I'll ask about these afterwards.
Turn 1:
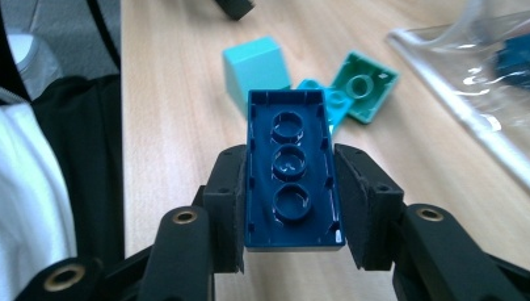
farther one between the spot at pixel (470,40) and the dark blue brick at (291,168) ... spot at pixel (470,40)
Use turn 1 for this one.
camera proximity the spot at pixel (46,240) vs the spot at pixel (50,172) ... spot at pixel (46,240)
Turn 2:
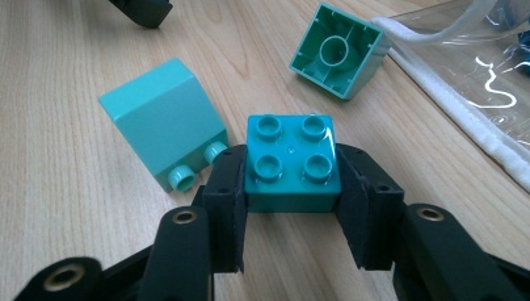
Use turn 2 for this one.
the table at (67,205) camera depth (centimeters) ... 11.0
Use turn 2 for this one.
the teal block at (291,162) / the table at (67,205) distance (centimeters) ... 8.9
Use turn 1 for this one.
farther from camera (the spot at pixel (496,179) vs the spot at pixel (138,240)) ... spot at pixel (496,179)
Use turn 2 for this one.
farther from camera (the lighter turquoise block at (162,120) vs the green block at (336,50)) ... green block
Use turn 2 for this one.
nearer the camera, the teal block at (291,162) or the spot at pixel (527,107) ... teal block at (291,162)
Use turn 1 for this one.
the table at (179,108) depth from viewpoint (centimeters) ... 17.8
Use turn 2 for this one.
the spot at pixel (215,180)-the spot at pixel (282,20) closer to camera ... spot at pixel (215,180)
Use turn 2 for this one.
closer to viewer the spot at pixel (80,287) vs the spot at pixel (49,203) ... spot at pixel (80,287)
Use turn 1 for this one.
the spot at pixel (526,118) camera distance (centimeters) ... 18.0
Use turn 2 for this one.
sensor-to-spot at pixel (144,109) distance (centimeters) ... 9.6
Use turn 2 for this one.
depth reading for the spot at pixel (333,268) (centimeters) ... 9.7
